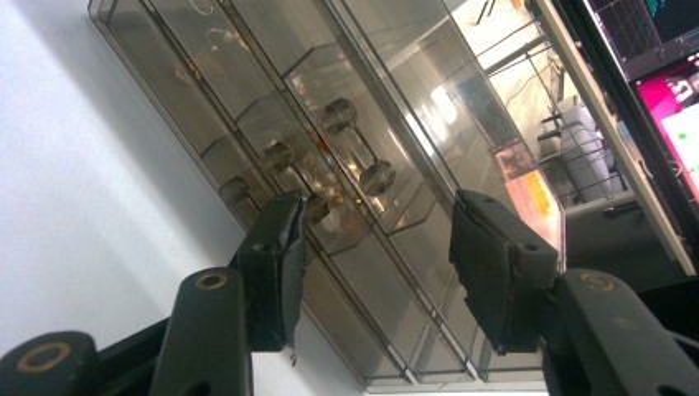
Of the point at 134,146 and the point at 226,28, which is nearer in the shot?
the point at 226,28

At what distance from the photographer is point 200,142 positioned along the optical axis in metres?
0.17

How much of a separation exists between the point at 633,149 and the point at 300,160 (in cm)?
128.7

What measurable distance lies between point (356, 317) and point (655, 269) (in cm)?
162.9

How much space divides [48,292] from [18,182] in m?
0.04

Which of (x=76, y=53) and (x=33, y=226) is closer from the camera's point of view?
(x=33, y=226)

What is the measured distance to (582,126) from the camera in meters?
2.82

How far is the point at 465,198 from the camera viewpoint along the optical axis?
0.10 meters

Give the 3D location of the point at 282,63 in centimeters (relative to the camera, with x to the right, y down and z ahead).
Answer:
(-2.4, -4.8, 12.9)

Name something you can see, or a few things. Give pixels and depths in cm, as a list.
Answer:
- drawer fronts (371,81): 11.6 cm

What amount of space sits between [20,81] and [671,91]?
5.535ft

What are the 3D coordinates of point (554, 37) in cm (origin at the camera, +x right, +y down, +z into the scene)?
(62.1, -48.3, 107.3)

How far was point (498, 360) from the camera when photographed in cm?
14.2

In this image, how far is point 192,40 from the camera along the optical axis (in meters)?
0.14

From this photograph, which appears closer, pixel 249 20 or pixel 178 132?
pixel 249 20

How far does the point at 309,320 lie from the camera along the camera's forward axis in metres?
0.19

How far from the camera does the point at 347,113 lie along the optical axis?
0.398 feet

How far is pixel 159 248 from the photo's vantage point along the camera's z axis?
15.1 centimetres
